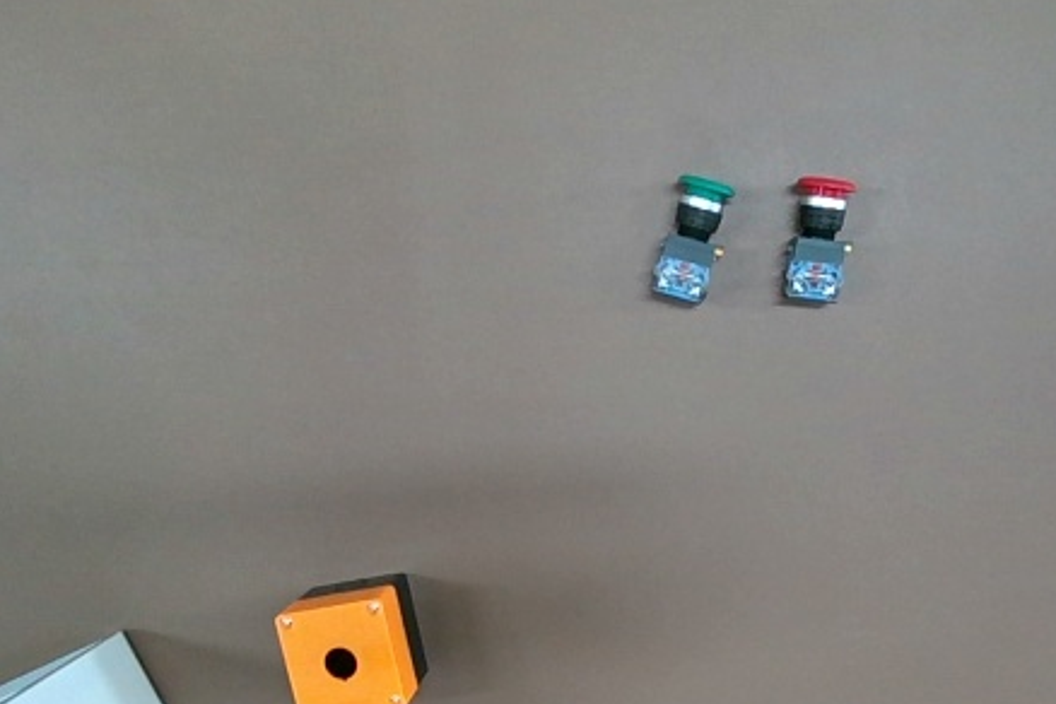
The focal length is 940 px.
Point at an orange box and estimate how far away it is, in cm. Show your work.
Pixel: (350, 642)
Endpoints: (287, 665), (419, 636)
Apparent size = √((419 − 287)² + (665 − 636)²) = 135 px
True size ≈ 8.6 cm
Distance from the camera = focal length × true size / apparent size = 940 × 8.6 / 135 = 59.9 cm
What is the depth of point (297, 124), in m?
0.616
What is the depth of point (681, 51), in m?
0.607
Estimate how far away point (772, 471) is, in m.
0.654
